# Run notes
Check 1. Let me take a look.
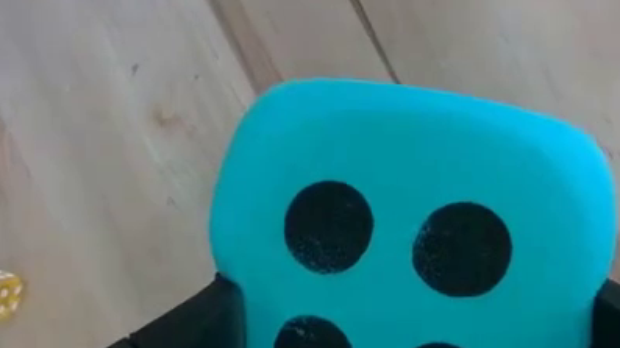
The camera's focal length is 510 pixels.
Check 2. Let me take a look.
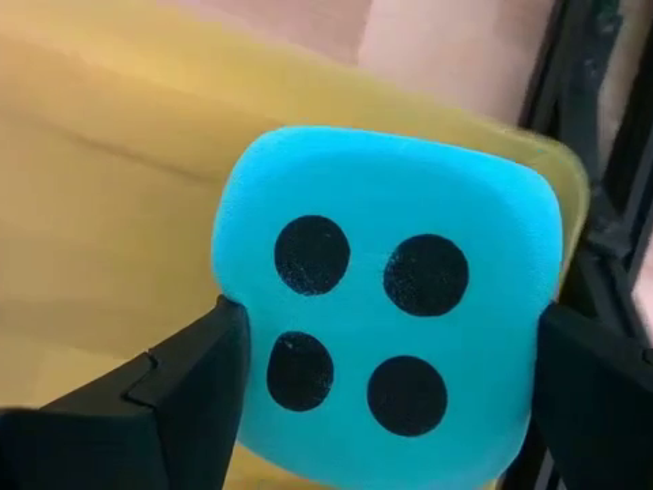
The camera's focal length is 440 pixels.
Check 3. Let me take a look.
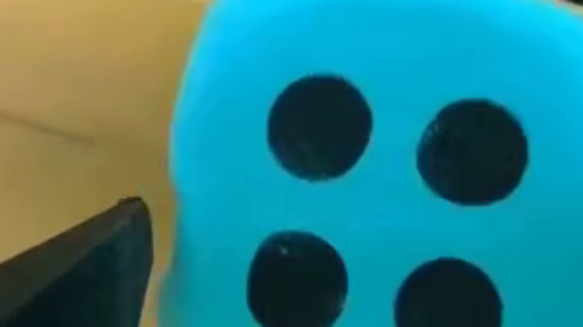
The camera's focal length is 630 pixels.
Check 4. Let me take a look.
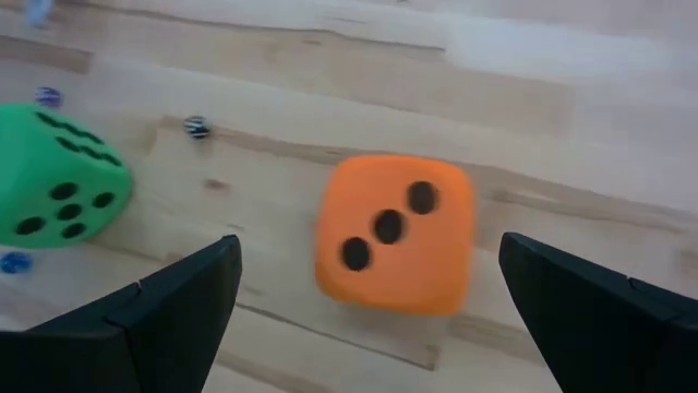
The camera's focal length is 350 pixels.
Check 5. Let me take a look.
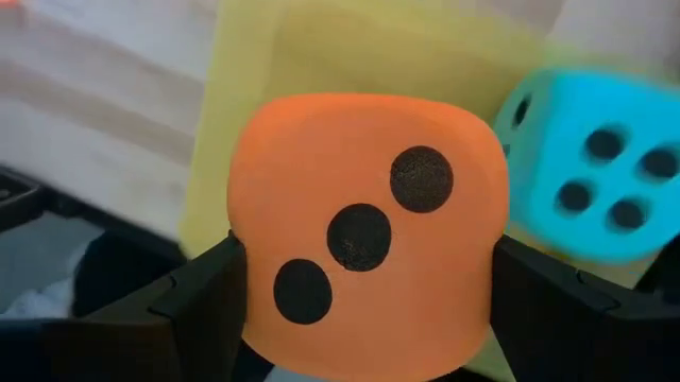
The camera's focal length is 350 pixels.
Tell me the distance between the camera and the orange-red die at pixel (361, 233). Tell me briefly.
Maybe 90 millimeters.
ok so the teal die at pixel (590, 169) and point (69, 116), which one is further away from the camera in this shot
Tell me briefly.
It's point (69, 116).
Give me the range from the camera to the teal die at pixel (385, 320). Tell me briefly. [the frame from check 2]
It's 93 millimeters away.
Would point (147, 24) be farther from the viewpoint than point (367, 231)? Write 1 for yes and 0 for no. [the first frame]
1
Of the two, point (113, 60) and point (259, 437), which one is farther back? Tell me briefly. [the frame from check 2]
Point (113, 60) is the farther one.
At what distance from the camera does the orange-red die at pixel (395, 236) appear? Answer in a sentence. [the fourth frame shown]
The camera is 179 millimeters from the orange-red die at pixel (395, 236).
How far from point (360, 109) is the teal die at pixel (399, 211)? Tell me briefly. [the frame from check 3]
About 18 millimeters.
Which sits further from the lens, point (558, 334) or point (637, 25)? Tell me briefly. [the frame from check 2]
Point (637, 25), I'd say.
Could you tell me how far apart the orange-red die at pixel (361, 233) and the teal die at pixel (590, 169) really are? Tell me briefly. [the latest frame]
It comes to 121 millimeters.
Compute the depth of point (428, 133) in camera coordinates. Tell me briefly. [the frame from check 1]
Depth: 89 millimeters.
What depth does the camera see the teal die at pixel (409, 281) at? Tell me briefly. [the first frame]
It's roughly 90 millimeters from the lens.
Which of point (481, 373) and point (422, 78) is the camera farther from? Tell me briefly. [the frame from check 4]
Point (422, 78), I'd say.
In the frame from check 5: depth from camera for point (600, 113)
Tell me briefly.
Estimated at 148 millimeters.
